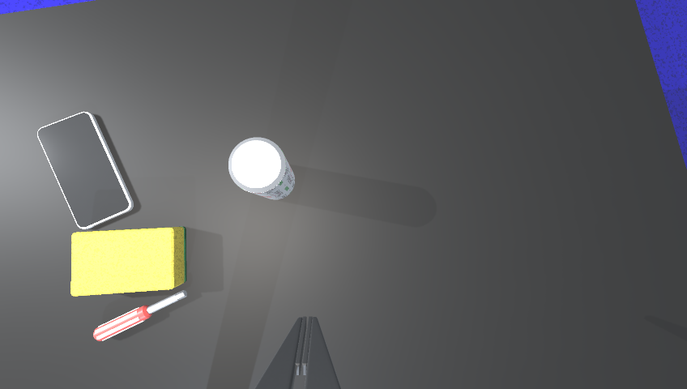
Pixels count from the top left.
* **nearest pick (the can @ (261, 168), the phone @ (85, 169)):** The can
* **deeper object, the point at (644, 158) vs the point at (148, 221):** The point at (644, 158)
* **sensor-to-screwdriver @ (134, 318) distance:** 35.0 centimetres
